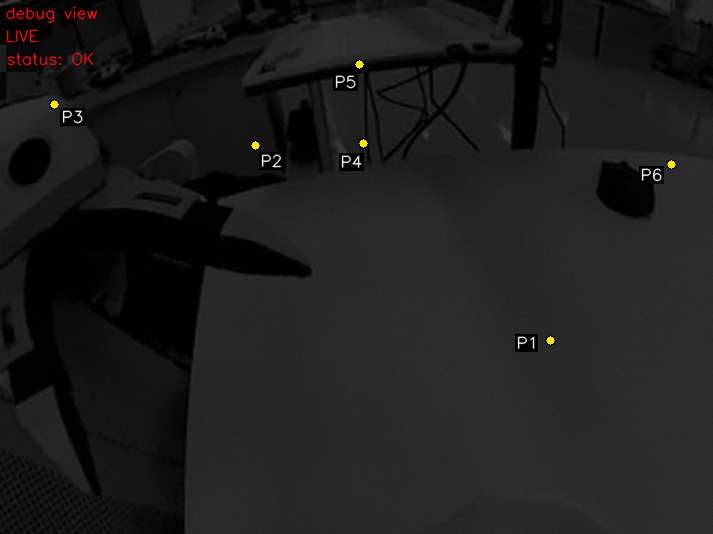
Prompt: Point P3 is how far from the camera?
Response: It's 0.172 m away.

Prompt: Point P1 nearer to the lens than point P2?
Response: yes

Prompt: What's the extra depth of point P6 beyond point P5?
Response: My estimate is 0.115 m.

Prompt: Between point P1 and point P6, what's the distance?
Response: Approximately 0.437 m.

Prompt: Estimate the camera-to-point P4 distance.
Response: 2.380 m from the camera.

